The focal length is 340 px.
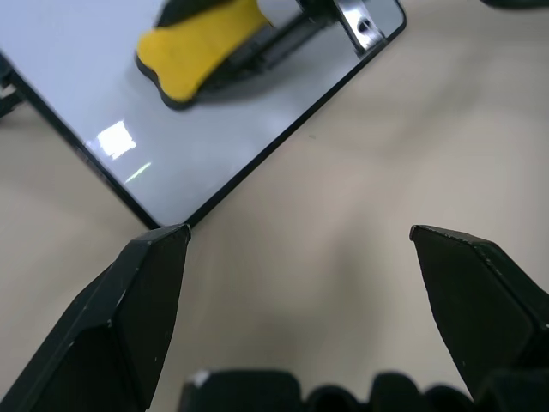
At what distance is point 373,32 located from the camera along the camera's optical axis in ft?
0.505

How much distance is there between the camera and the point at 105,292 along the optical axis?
6.3cm

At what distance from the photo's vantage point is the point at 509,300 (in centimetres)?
6.4

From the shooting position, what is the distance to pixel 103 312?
0.059 meters

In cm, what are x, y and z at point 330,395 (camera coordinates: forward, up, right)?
(5.8, -3.2, 1.0)

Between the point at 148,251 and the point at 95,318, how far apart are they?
0.73 inches

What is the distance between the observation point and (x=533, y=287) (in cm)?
6.6

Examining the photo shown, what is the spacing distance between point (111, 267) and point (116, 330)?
0.016 meters

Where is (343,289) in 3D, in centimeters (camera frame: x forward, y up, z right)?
(15.8, -3.8, 3.2)

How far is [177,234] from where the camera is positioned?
0.096m

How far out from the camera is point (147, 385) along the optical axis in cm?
6.9

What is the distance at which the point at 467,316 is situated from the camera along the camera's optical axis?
7.5cm

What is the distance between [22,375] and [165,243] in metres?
0.038

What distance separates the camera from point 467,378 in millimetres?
77

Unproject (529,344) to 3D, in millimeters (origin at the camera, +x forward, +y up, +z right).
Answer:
(60, -25, 46)
